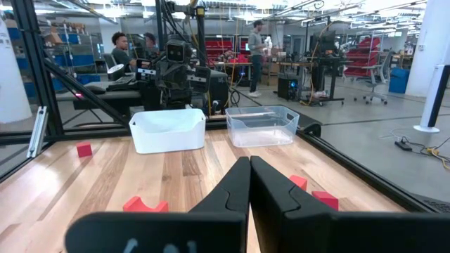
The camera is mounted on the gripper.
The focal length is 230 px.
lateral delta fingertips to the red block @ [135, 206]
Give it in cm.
Left by 15 centimetres.

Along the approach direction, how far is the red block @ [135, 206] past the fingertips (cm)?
Around 19 centimetres.

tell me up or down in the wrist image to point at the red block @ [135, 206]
Down.

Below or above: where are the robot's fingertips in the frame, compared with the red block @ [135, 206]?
Above.

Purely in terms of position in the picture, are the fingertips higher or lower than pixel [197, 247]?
Higher.

